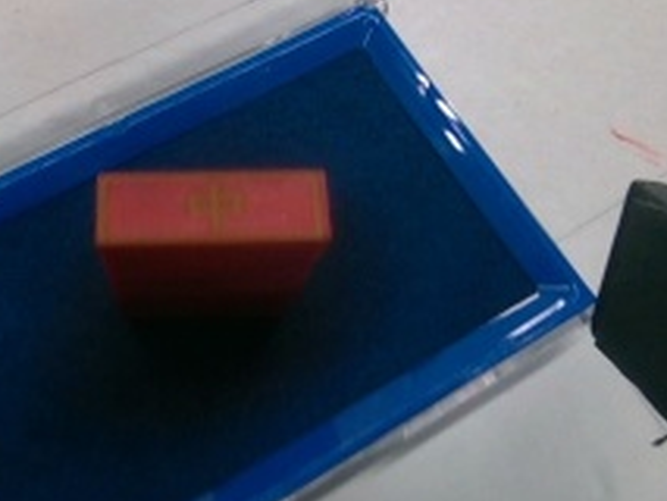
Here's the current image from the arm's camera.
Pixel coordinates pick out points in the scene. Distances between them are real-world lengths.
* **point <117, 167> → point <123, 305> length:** 3 centimeters
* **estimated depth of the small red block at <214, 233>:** 10 centimeters
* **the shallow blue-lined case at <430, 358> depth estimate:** 14 centimeters
